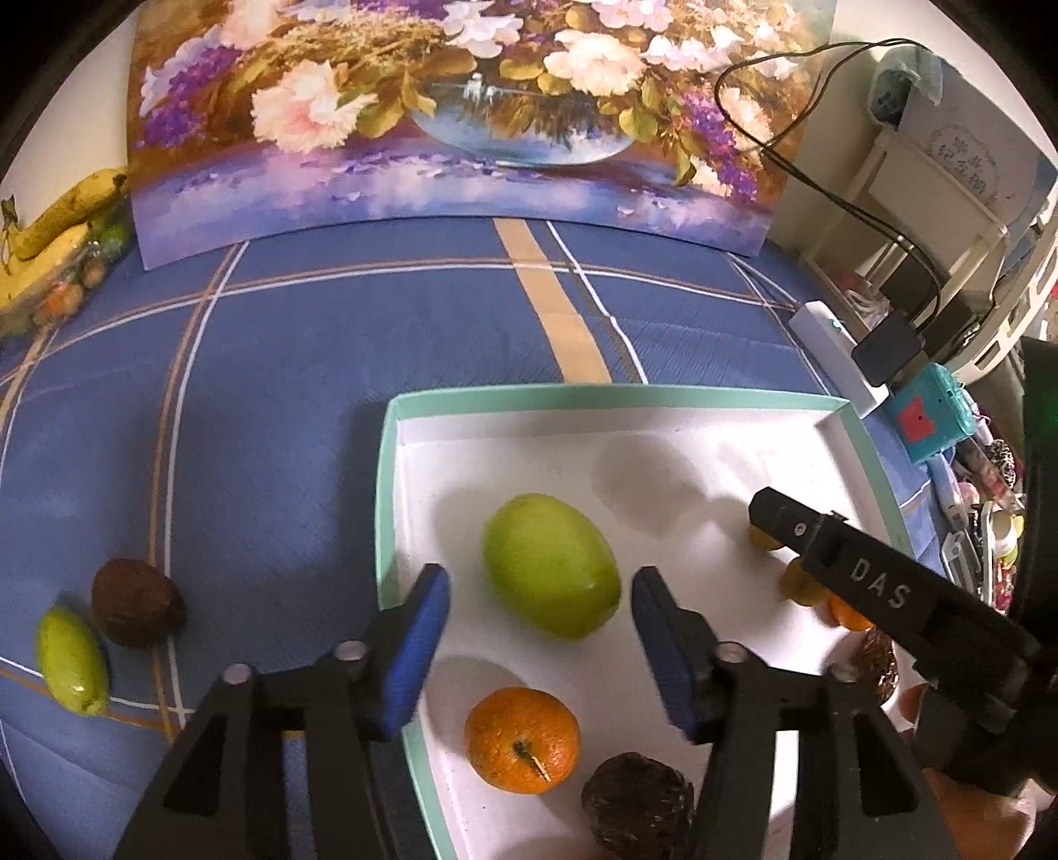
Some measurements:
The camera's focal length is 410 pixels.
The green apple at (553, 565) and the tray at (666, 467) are 9.5 cm apart.
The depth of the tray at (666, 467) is 18.8 cm.
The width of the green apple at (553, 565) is 5.0 cm.
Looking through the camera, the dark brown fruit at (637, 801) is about 9.0 cm away.
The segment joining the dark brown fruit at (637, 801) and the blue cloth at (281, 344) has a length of 24.3 cm.
